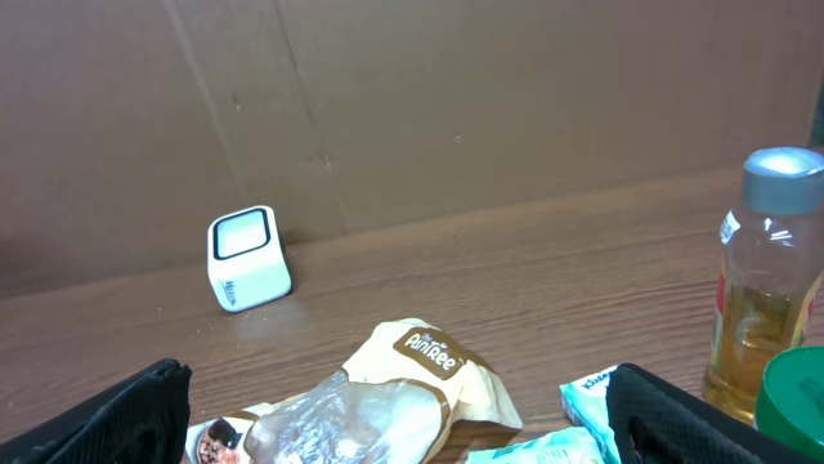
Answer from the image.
pre-approach TCP alignment for the snack bag at (385,400): left: 1.7 centimeters, then down: 16.1 centimeters
the snack bag at (385,400) depth along approach from the gripper tips: 14.7 centimeters
